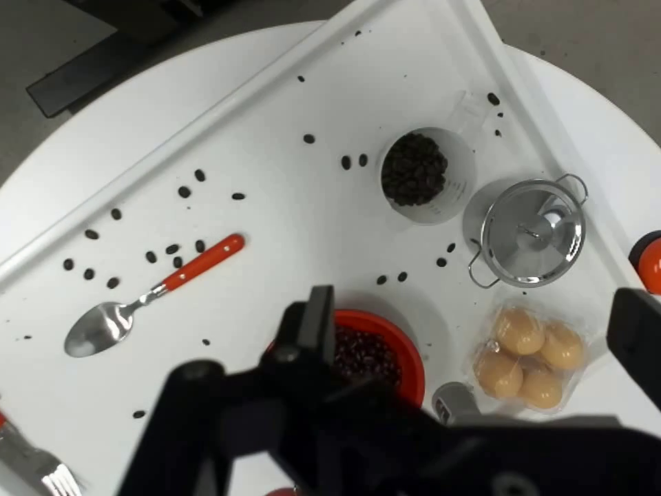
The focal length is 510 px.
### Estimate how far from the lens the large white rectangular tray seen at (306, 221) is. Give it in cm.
50.7 centimeters

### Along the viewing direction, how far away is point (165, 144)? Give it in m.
0.454 meters

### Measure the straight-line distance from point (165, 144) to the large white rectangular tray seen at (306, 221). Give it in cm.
14.5 centimeters

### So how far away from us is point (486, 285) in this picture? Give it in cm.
53.7 centimeters

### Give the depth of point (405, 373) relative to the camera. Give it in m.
0.525 meters

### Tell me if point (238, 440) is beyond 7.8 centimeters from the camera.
Yes

